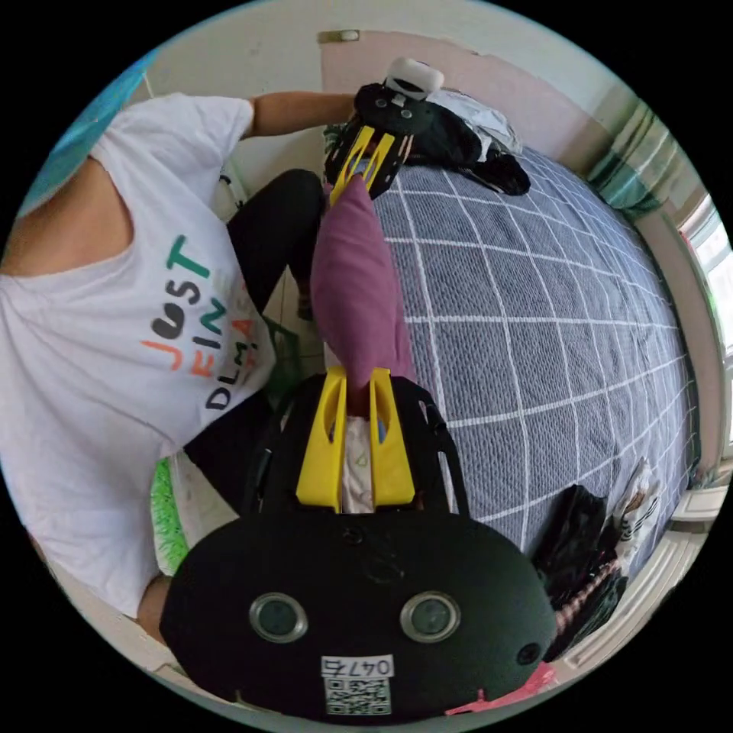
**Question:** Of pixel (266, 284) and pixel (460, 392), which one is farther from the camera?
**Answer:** pixel (266, 284)

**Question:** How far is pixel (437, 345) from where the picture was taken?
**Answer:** 38.1cm

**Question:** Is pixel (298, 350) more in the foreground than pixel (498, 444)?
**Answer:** no

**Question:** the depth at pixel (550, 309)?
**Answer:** 40.6cm

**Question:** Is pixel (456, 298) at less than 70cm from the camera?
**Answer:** yes

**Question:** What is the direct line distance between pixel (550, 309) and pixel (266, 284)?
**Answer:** 73.4cm

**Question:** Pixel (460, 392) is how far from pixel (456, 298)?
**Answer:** 19.0cm

